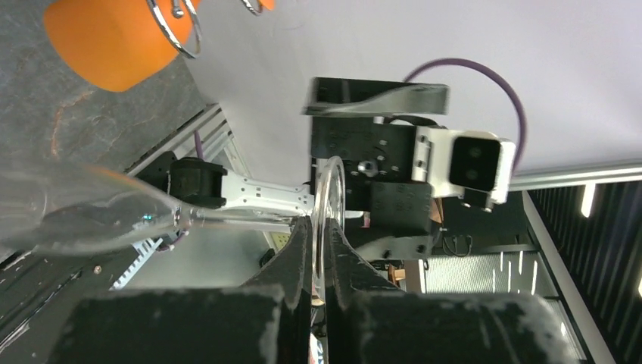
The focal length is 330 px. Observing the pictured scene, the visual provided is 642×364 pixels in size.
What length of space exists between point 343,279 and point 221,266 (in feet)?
2.259

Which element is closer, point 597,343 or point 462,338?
point 462,338

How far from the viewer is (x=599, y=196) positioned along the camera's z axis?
3.186 m

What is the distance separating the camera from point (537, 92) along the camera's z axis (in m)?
0.608

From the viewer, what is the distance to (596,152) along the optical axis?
0.650 metres

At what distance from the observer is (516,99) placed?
24.39 inches

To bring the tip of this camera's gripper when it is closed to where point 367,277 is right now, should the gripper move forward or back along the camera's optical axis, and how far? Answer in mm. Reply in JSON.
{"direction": "back", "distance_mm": 69}

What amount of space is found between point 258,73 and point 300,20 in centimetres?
14.4

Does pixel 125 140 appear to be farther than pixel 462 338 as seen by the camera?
Yes

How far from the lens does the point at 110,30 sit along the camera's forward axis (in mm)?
255

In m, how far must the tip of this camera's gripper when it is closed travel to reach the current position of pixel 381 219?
0.124

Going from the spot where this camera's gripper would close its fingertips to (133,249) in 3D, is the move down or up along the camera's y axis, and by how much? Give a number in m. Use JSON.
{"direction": "down", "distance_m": 0.084}

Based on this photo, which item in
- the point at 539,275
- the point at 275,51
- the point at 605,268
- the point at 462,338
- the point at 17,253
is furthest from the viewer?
the point at 539,275

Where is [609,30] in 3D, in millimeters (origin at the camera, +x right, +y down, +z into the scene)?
(467, -250, 534)

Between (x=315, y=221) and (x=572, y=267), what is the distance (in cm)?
476.1

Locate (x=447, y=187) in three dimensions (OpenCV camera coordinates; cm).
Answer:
(10.2, 0.4, 27.5)

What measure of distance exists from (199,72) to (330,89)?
1.919 ft

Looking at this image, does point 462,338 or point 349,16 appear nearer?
point 462,338

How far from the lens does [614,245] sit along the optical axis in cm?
301.8

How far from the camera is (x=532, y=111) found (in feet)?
2.068

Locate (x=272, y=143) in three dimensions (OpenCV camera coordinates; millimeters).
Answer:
(-129, -95, 794)

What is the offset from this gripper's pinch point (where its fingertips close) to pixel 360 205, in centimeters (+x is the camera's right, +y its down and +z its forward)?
(3.0, 0.0, 12.2)

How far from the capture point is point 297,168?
2.693 feet

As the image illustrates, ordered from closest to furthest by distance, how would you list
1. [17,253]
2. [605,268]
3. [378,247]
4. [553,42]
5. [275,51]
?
[378,247] < [17,253] < [553,42] < [275,51] < [605,268]

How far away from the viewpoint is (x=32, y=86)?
0.399 meters

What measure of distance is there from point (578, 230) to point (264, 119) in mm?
4152

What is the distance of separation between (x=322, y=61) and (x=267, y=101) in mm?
157
